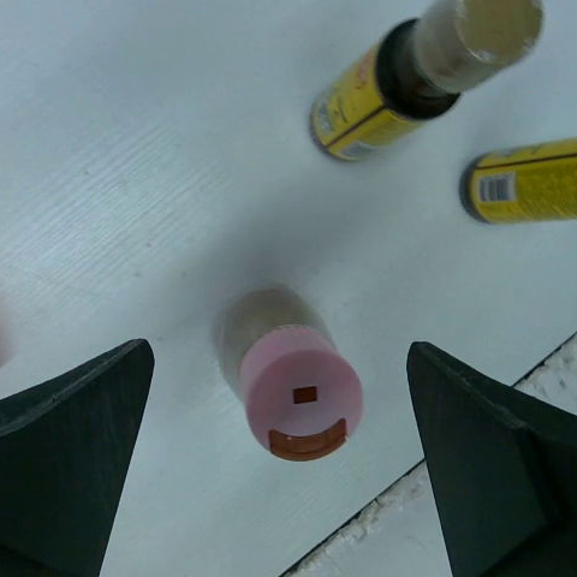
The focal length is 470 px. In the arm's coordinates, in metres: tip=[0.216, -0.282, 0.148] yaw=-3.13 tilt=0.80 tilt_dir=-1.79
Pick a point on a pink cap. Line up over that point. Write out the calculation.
Pink cap: pixel (299, 403)
Where the gripper would land: (238, 302)
Offset right in the picture: about 0.012 m
Offset up in the picture: about -0.026 m
Picture right, in the arm's axes = (cos(yaw), sin(yaw)) = (cos(-3.13), sin(-3.13)) = (-1.000, -0.012)
Picture up, in the arm's axes = (-sin(yaw), cos(yaw)) = (0.012, -1.000)
Move = offset right * picture right + offset up * picture up = 0.012 * (-1.000, -0.012) + (-0.026) * (0.012, -1.000) = (-0.012, 0.026) m
New position = tip + move = (0.216, -0.282) + (-0.012, 0.026) = (0.204, -0.256) m
Length of the move = sqrt((-0.012)^2 + 0.026^2) = 0.029 m
Lined up before the move (within 0.02 m)? 0.029 >= 0.02, so no
